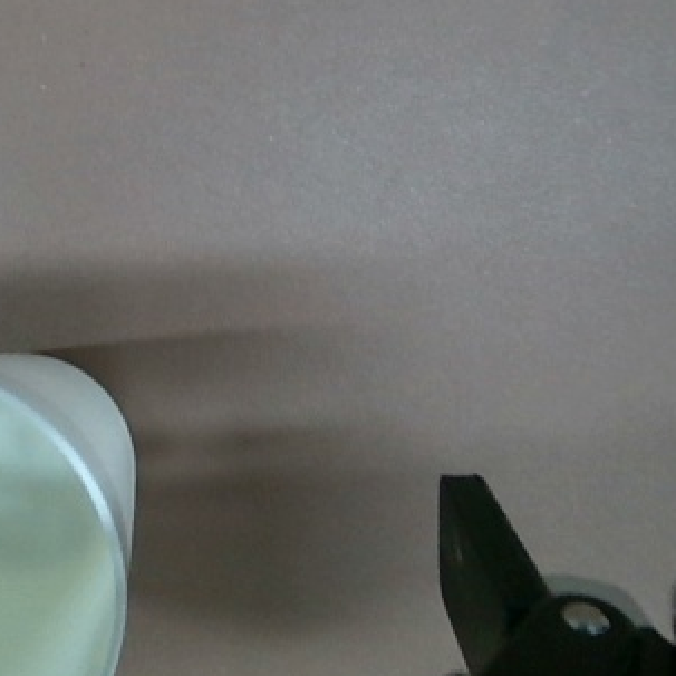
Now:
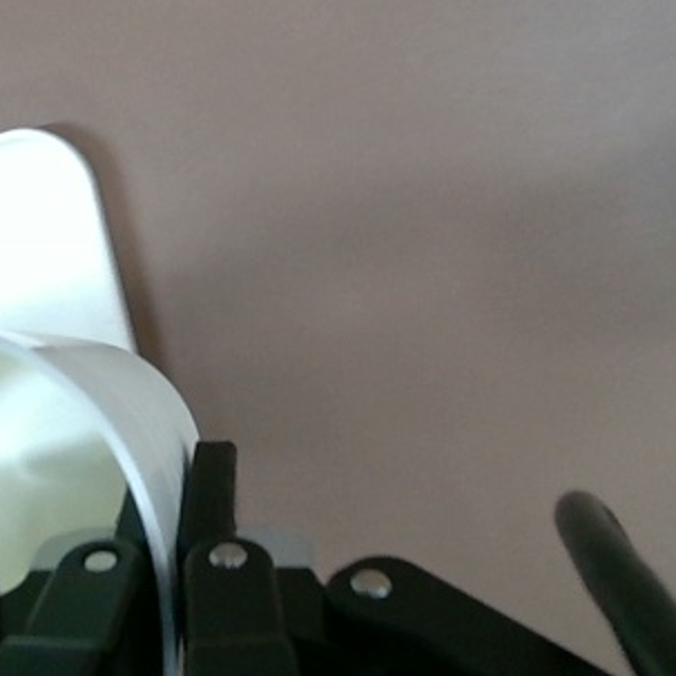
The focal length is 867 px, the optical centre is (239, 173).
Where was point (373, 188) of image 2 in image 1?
out of view
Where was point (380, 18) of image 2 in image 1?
out of view
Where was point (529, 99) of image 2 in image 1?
out of view
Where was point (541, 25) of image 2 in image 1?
out of view
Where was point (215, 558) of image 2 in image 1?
on the gripper
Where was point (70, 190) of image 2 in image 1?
out of view
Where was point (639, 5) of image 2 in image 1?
out of view
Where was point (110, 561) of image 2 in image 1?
on the gripper
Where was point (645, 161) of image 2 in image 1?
out of view
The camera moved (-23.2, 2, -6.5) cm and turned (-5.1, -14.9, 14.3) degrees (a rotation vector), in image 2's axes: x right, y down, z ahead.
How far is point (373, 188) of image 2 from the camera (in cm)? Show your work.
Same point in image 1: out of view, so can't triangulate
Depth by eye ~ 35.0 cm
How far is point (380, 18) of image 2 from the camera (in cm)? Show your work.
Same point in image 1: out of view, so can't triangulate
Depth by eye ~ 34.5 cm
